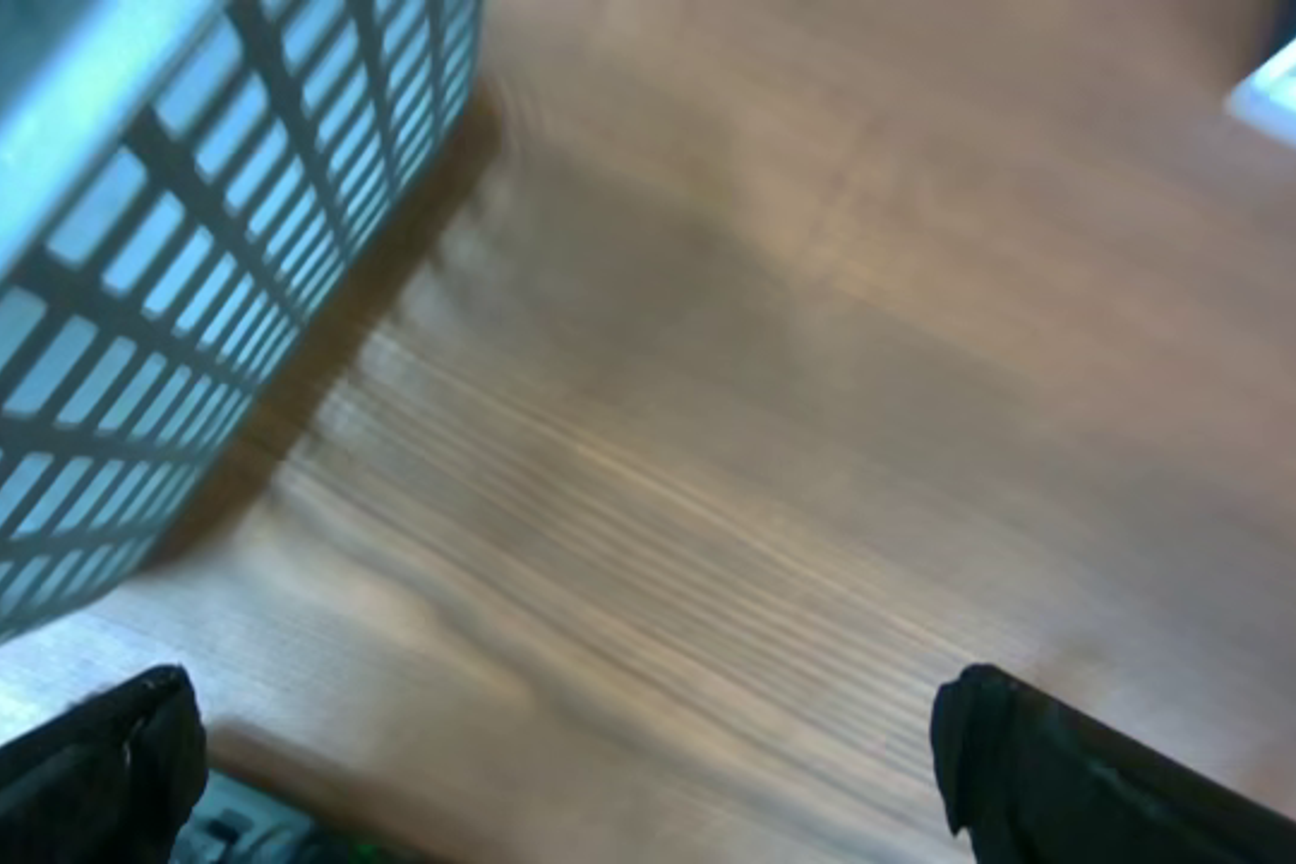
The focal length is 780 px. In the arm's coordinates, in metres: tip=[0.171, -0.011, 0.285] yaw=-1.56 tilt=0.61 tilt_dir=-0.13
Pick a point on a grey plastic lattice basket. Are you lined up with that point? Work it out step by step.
Grey plastic lattice basket: pixel (159, 154)
Where the gripper would land, going straight down: (517, 589)
Offset right in the picture ≈ -0.087 m
Offset up in the picture ≈ 0.104 m
Picture right, in the arm's axes = (cos(yaw), sin(yaw)) = (cos(-1.56), sin(-1.56)) = (0.011, -1.000)
Picture up, in the arm's axes = (-sin(yaw), cos(yaw)) = (1.000, 0.011)
Move = offset right * picture right + offset up * picture up = -0.087 * (0.011, -1.000) + 0.104 * (1.000, 0.011) = (0.103, 0.088) m
New position = tip + move = (0.171, -0.011) + (0.103, 0.088) = (0.274, 0.077) m
Length of the move = sqrt(0.103^2 + 0.088^2) = 0.135 m
Lined up (within 0.02 m)? 0.135 >= 0.02, so no
